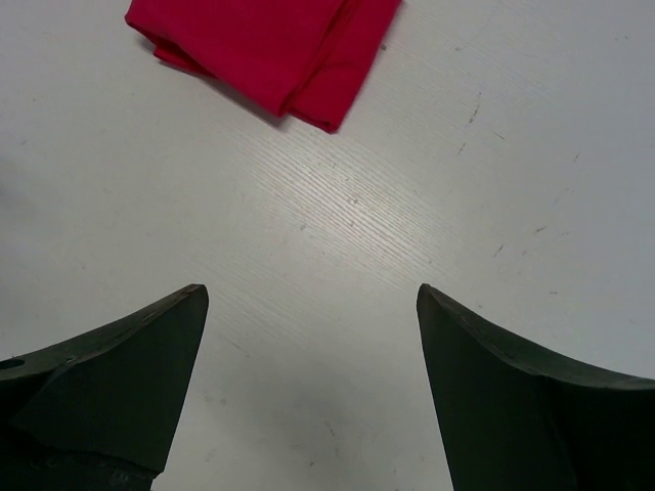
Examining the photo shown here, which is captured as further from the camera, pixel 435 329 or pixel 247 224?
pixel 247 224

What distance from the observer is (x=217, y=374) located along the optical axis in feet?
1.248

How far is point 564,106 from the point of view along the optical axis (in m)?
0.388

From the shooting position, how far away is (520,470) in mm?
74

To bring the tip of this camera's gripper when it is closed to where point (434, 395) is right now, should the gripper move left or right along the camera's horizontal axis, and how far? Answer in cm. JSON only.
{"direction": "right", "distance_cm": 4.1}

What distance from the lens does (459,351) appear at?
0.345ft

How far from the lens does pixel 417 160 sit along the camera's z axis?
1.274 feet

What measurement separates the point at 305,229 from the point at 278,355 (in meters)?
0.122

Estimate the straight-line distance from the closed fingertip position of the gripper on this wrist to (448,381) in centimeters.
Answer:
5.8

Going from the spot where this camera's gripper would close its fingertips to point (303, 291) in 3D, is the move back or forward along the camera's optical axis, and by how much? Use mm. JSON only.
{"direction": "forward", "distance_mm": 234}

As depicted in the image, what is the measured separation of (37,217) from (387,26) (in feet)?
1.285

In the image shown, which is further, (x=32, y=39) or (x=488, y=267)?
(x=32, y=39)

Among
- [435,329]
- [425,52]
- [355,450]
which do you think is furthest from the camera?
[425,52]

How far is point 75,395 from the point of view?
2.87 inches

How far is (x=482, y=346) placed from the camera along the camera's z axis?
9.0cm

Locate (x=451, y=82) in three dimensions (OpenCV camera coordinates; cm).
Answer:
(12.2, -16.7, 39.3)

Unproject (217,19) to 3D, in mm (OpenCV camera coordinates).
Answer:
(-102, -214, 366)

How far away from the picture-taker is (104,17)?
41.0 cm

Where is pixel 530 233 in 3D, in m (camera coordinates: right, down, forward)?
(0.193, -0.017, 0.379)

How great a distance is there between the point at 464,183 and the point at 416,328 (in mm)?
147

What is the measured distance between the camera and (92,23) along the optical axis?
1.347 ft

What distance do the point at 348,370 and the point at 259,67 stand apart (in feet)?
0.966

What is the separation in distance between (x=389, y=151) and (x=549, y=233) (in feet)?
0.561

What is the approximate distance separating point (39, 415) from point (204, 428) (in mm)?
350

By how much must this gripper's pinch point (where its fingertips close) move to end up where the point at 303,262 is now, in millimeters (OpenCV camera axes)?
(-17, -6, 236)

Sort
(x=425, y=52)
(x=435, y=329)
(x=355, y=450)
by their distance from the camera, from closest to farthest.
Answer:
(x=435, y=329), (x=355, y=450), (x=425, y=52)
